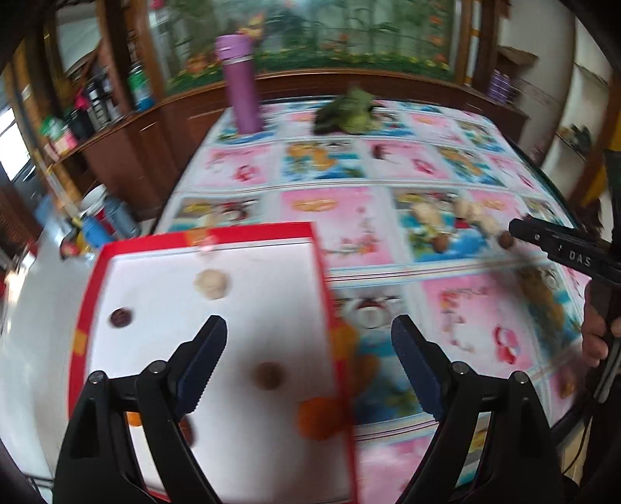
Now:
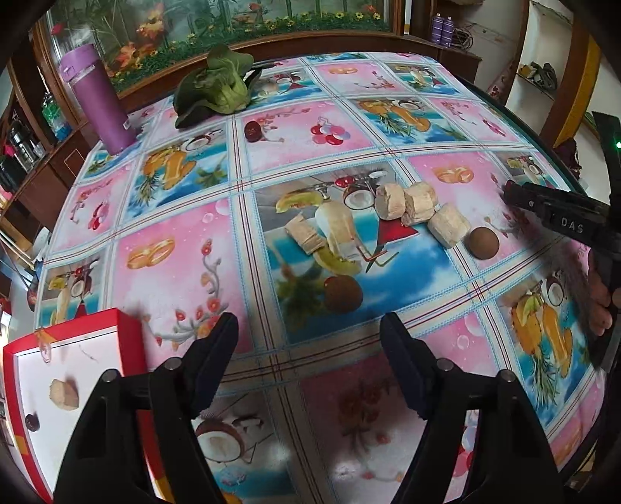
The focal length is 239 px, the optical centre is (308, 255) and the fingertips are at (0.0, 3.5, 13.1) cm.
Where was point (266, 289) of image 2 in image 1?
[399, 236]
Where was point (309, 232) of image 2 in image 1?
[420, 215]
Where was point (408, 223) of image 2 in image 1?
[469, 222]
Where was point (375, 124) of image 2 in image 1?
[449, 166]
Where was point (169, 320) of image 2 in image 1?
[337, 242]
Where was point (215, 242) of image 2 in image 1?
[365, 208]
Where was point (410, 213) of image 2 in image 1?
[470, 215]
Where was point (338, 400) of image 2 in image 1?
[440, 294]
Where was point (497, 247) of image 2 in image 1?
[513, 242]
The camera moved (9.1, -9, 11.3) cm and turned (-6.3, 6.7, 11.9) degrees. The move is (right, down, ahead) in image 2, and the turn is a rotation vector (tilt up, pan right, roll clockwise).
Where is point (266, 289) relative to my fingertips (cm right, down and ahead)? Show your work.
Match in image 1: (399, 236)
Lens distortion: too large to triangulate
Estimated depth ≈ 14.9 cm
Right of the camera = (x − centre x) × depth ÷ focal length = (266 − 308) × 14.9 ÷ 239 = -2.6 cm
Down from the camera = (y − centre y) × depth ÷ focal length = (289 − 255) × 14.9 ÷ 239 = 2.1 cm
Offset = (right, down, depth) − fingertips = (-2.6, 2.1, 14.9) − (0.0, 3.5, 13.1) = (-2.6, -1.4, 1.8) cm
Between the fingers? no
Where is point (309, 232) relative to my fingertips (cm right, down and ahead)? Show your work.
Match in image 1: (420, 215)
Lens distortion: too large to triangulate
Estimated depth ≈ 14.5 cm
Right of the camera = (x − centre x) × depth ÷ focal length = (309 − 308) × 14.5 ÷ 239 = 0.1 cm
Down from the camera = (y − centre y) × depth ÷ focal length = (232 − 255) × 14.5 ÷ 239 = -1.4 cm
Offset = (right, down, depth) − fingertips = (0.1, -1.4, 14.5) − (0.0, 3.5, 13.1) = (0.1, -4.9, 1.4) cm
Between the fingers? no
